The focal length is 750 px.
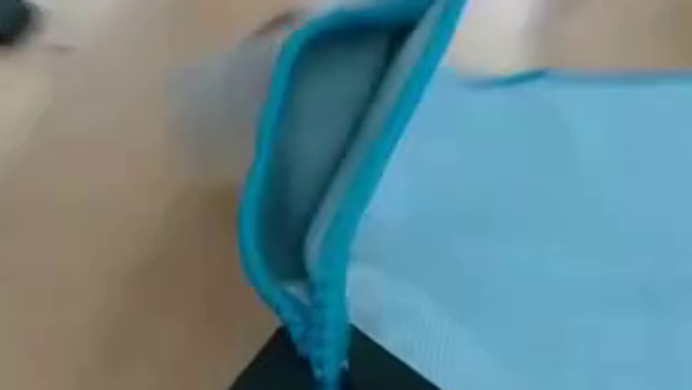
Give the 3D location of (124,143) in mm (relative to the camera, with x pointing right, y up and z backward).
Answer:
(-79, 18, -256)

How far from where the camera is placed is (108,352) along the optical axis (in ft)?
0.648

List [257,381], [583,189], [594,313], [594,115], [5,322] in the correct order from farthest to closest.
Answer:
[594,115], [583,189], [594,313], [5,322], [257,381]

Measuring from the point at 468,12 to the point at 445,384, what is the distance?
0.197m

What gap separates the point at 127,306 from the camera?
20.9cm

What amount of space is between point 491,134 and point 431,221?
0.054 metres

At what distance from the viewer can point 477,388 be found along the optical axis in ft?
0.685

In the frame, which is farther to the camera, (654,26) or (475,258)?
(654,26)

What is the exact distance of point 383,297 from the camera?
22.5 centimetres

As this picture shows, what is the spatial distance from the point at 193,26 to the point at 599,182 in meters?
0.170

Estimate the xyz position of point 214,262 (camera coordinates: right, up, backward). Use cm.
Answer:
(-4.1, -2.1, -22.6)

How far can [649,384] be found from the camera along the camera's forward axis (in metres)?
0.220

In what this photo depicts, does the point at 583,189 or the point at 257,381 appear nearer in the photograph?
the point at 257,381

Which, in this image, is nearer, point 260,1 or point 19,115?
point 19,115

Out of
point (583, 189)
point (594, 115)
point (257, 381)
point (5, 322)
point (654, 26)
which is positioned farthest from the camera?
point (654, 26)

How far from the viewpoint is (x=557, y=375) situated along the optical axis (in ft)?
0.711

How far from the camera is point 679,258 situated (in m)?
0.257

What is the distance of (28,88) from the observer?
26.9cm

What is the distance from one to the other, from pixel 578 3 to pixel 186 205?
0.223 m

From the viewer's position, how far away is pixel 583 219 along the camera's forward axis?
263 mm

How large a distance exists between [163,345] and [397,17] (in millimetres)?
111

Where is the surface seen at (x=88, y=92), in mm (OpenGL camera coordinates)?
(-98, 39, -272)

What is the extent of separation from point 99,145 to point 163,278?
64 mm
